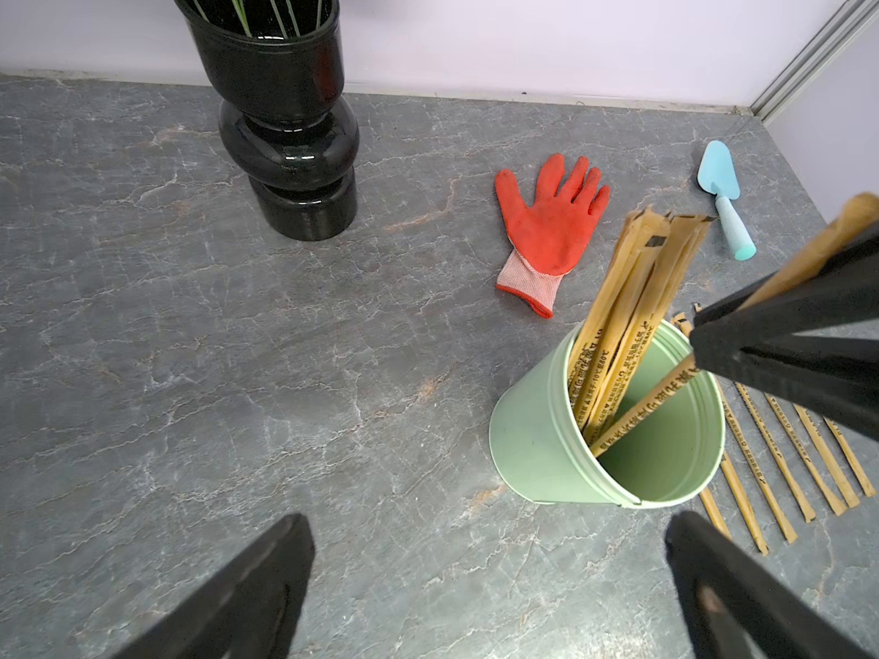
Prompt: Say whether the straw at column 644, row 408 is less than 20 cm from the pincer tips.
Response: Yes

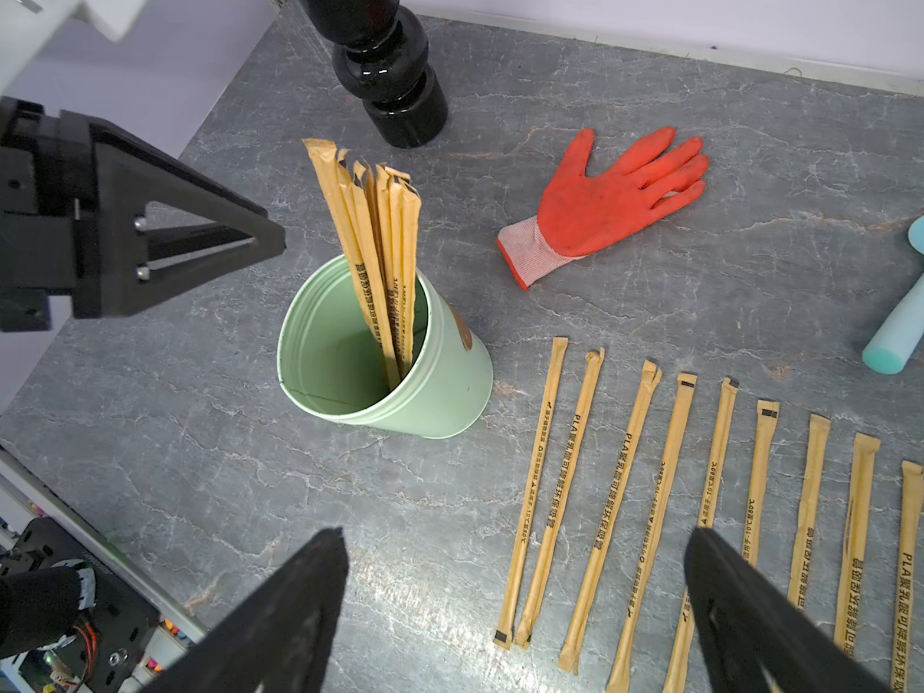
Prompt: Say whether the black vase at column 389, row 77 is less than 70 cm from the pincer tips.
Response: Yes

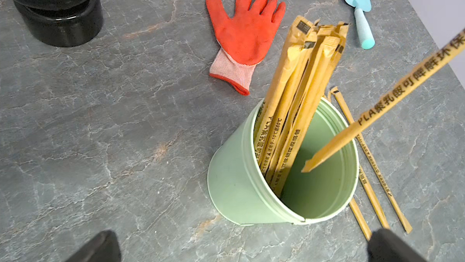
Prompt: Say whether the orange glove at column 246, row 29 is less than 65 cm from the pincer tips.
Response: Yes

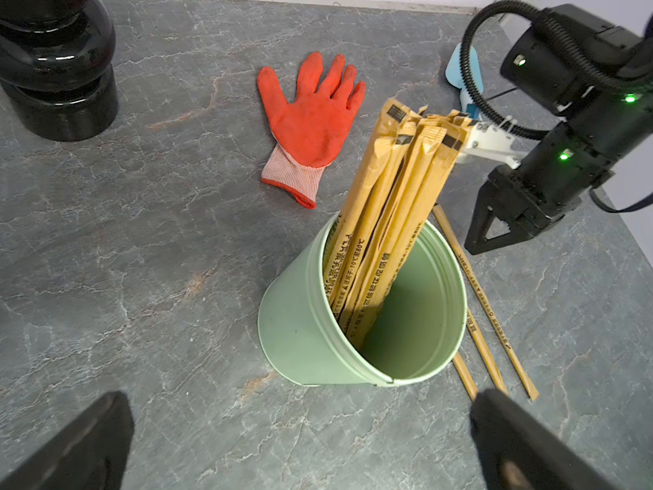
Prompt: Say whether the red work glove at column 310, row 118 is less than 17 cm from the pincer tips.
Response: No

